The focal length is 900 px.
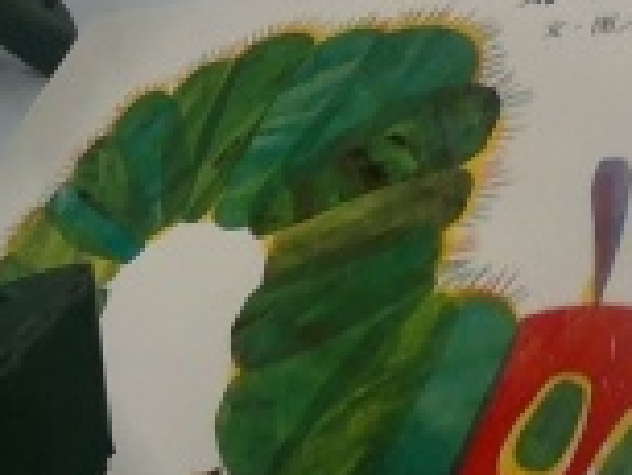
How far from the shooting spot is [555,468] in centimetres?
9.2

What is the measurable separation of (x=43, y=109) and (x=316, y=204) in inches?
3.80

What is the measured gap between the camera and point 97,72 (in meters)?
0.21

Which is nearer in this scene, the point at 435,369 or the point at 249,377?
the point at 435,369

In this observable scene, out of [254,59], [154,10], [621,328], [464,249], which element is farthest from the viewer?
[154,10]

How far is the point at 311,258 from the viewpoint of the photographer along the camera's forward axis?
0.464 ft

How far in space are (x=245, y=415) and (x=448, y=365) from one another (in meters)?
0.04

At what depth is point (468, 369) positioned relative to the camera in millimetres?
105

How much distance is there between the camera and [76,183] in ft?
0.64

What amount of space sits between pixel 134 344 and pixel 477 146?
0.07 meters

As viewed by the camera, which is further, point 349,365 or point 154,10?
point 154,10

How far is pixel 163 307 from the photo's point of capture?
161 mm

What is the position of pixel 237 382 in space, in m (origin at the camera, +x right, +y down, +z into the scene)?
(-0.011, 0.022, 0.135)

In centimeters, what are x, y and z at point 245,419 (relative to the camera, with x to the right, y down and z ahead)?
(-1.0, 2.6, 12.8)

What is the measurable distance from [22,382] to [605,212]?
0.07 meters

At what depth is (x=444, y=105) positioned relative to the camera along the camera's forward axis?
144mm

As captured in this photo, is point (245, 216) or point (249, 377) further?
point (245, 216)

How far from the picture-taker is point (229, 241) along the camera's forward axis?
0.527 feet

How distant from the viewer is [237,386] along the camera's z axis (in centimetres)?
13.4

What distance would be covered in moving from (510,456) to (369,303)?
36 mm

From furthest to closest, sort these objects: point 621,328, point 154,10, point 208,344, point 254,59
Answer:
point 154,10 > point 254,59 > point 208,344 > point 621,328

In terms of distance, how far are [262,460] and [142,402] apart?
1.32 inches

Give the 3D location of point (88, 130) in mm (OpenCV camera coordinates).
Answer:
(-49, -23, 203)
